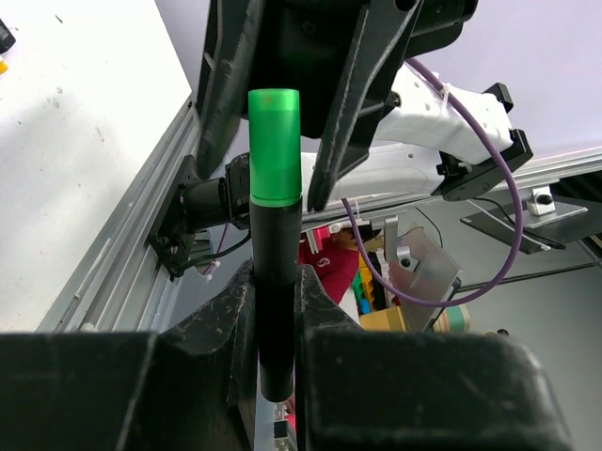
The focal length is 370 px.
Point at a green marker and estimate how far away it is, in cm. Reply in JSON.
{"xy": [275, 127], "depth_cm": 10.1}
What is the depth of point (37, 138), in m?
0.273
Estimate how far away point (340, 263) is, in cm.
201.7
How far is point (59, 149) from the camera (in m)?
0.294
